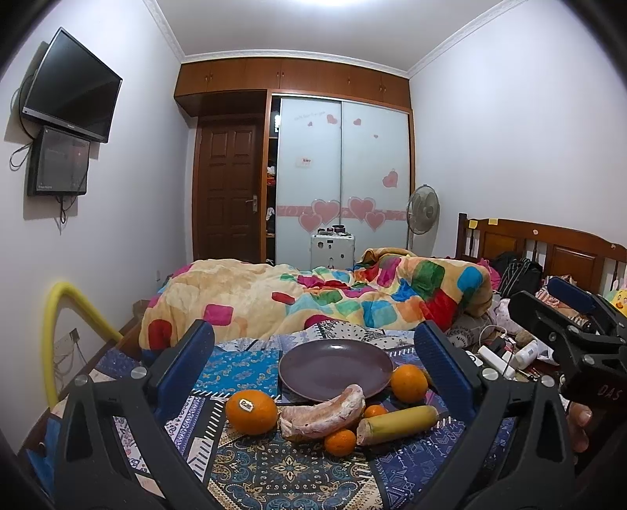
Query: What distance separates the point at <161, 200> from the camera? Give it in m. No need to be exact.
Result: Maybe 1.9 metres.
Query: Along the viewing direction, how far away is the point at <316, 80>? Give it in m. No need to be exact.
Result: Looks like 2.0 metres.
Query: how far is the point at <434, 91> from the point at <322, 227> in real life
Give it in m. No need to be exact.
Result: Around 1.8 metres.
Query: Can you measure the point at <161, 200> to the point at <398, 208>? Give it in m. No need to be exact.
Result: 2.4 metres or so.
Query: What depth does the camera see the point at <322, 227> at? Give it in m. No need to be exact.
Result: I'd estimate 2.3 metres.
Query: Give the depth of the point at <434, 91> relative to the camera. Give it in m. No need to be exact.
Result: Estimated at 1.7 metres.
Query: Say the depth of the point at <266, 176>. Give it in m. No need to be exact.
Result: Estimated at 2.1 metres.
